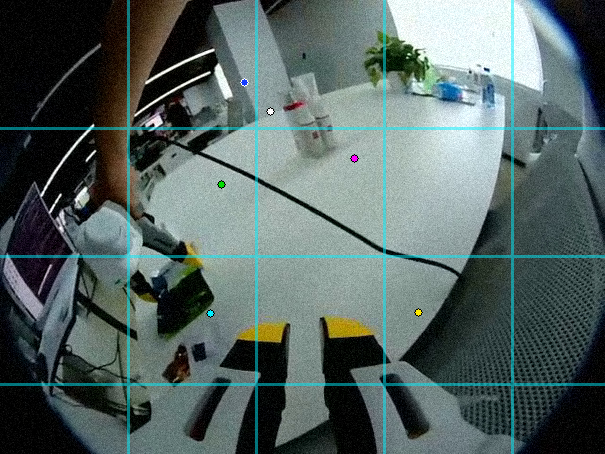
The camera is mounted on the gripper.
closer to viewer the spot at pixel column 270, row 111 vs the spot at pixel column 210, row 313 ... The spot at pixel column 210, row 313
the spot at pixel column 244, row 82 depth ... 216.4 centimeters
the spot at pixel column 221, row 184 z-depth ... 48.2 centimeters
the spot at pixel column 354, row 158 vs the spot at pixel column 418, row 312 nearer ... The spot at pixel column 418, row 312
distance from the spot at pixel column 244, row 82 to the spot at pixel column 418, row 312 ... 304.8 centimeters
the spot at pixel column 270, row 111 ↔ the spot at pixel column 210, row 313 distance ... 301.2 centimeters
